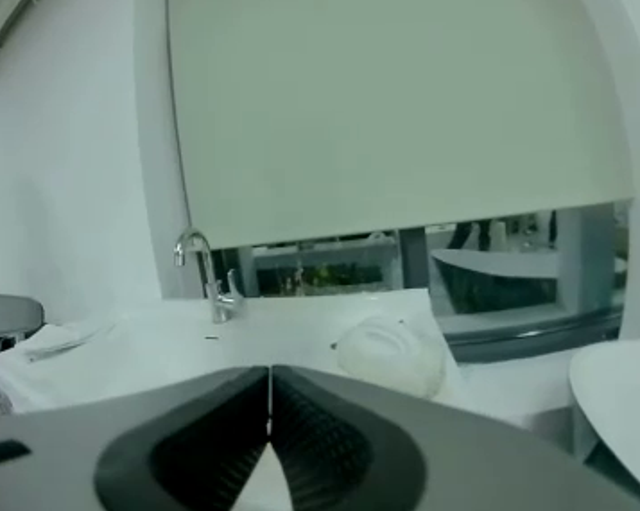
From the viewpoint, the spot at pixel (x=29, y=219) is farther than the spot at pixel (x=305, y=332) by approximately 0.275 meters.
From the viewpoint, the spot at pixel (x=490, y=303) is farther than the spot at pixel (x=517, y=140) by approximately 0.676 meters.
From the viewpoint, the spot at pixel (x=248, y=27) is farther than the spot at pixel (x=302, y=352) by approximately 0.166 meters.
